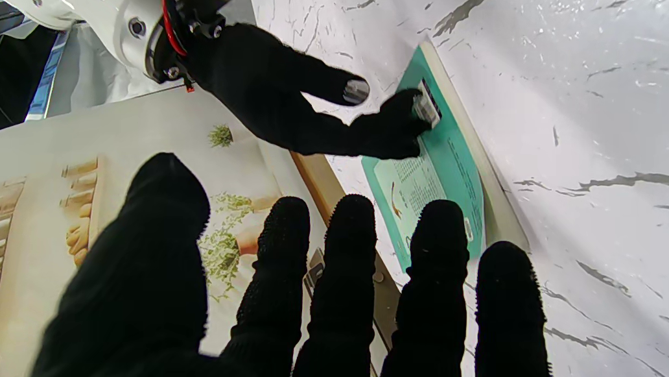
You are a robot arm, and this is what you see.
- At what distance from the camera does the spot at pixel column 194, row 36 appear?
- Somewhere near 25 cm.
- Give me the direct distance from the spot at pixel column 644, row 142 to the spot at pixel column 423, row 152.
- Estimated: 15 cm.
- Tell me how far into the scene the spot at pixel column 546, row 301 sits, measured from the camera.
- 20 cm, roughly.
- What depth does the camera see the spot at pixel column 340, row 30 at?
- The camera is 38 cm from the spot at pixel column 340, row 30.
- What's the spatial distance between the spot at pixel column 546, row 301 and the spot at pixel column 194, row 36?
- approx 29 cm
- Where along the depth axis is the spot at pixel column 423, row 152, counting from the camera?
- The spot at pixel column 423, row 152 sits about 28 cm away.
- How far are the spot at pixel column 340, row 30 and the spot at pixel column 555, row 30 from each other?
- It's about 27 cm.
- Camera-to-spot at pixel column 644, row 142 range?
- Looks like 13 cm.
